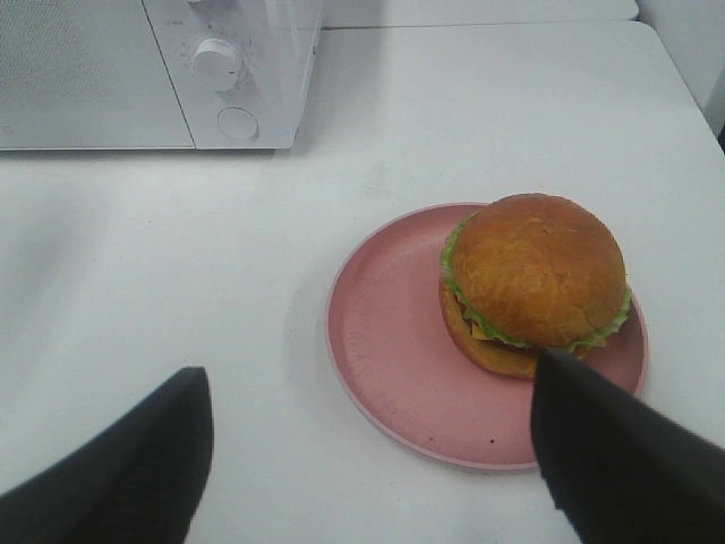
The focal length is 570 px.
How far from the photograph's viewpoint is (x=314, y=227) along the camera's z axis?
0.488 meters

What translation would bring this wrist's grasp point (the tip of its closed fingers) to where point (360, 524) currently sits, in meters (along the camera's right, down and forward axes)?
(-0.001, 0.130, 0.215)

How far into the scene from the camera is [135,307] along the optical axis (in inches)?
17.47

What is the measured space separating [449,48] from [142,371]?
480 millimetres

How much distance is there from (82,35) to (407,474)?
0.410 metres

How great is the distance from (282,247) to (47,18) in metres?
0.253

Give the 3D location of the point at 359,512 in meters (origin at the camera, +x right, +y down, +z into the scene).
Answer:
(-0.002, 0.156, 0.339)

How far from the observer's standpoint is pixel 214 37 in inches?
17.57

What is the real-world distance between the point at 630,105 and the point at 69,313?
1.800 feet

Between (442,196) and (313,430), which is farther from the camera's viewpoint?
(442,196)

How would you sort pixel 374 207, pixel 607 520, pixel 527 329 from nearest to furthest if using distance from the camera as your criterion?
pixel 607 520
pixel 527 329
pixel 374 207

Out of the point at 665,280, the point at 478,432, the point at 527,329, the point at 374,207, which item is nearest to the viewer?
the point at 527,329

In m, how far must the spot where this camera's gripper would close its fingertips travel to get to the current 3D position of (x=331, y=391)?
0.278

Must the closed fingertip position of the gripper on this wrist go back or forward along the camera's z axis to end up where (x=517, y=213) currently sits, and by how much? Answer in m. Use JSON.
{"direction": "forward", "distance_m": 0.222}

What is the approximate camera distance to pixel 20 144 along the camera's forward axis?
0.545m

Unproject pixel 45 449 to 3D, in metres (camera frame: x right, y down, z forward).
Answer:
(-0.208, 0.130, 0.374)

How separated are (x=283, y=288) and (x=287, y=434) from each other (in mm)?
119

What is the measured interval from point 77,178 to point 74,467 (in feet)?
1.730

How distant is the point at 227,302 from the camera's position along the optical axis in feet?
1.451

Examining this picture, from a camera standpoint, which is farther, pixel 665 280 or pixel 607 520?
pixel 665 280

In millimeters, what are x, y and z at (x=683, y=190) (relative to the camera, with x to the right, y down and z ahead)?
(278, -52, 496)

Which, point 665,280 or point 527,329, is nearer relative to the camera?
point 527,329

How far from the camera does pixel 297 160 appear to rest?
54.5 centimetres

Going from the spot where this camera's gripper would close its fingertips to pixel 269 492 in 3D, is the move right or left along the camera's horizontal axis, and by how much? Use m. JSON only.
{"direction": "left", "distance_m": 0.058}

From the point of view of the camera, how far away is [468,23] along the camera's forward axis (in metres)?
0.688

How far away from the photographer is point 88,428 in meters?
0.382

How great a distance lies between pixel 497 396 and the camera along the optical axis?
0.378m
